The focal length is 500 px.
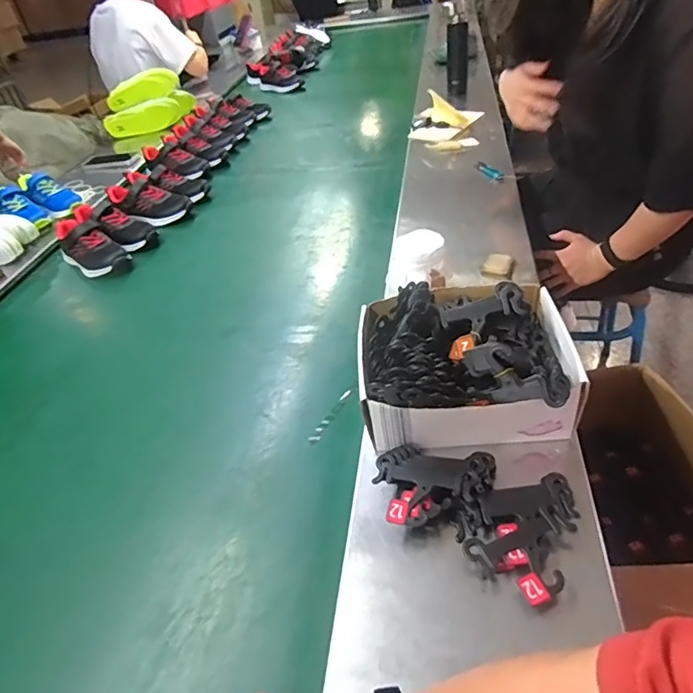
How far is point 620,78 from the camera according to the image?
2.476ft

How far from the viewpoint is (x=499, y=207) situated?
3.451 ft

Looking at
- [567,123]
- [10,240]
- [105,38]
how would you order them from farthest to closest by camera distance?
1. [105,38]
2. [10,240]
3. [567,123]

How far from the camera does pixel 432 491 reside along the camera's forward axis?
0.497 m

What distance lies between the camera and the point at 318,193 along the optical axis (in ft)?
3.990

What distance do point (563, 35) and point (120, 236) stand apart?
932 millimetres

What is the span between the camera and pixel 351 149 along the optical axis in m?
1.477

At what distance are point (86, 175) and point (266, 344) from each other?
102.4cm

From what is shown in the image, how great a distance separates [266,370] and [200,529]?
0.259 m

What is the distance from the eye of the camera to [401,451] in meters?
0.544

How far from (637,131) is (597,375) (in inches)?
18.83

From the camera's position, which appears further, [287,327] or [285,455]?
[287,327]

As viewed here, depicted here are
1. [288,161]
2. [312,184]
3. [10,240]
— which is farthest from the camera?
[288,161]

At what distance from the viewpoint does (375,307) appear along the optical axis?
2.134ft

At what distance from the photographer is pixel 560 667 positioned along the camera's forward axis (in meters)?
0.282

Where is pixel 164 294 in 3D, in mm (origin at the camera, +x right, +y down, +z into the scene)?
(-345, -98, 938)

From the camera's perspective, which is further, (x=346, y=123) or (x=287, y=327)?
(x=346, y=123)

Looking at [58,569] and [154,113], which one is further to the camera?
[154,113]

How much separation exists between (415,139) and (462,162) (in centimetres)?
20.4

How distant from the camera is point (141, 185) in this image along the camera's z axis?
117.7 centimetres

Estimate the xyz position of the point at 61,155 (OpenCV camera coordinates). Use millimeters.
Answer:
(-1371, -918, 2388)

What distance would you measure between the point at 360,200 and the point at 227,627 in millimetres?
904

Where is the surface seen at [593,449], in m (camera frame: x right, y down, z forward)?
(0.529, 0.222, 1.063)
